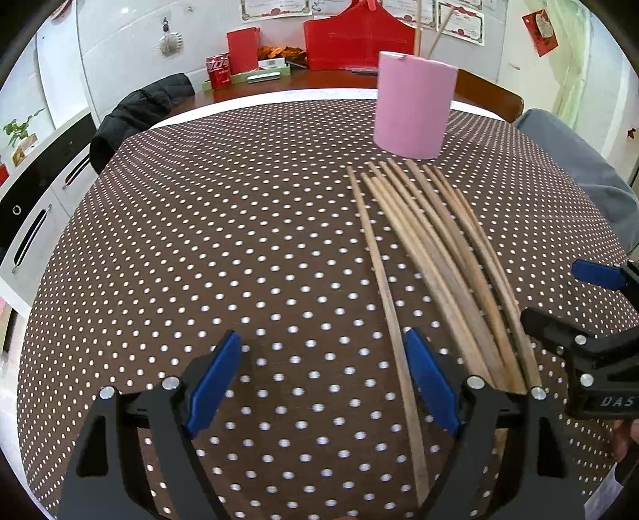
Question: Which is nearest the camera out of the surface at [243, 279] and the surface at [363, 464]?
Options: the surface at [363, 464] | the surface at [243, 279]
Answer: the surface at [363, 464]

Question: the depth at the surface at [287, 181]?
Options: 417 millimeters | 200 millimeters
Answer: 200 millimeters

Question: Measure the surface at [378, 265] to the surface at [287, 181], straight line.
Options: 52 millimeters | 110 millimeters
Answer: 110 millimeters

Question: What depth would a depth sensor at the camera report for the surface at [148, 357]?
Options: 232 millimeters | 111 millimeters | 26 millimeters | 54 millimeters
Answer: 111 millimeters

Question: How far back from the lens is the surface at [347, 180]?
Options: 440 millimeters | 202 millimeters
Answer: 202 millimeters

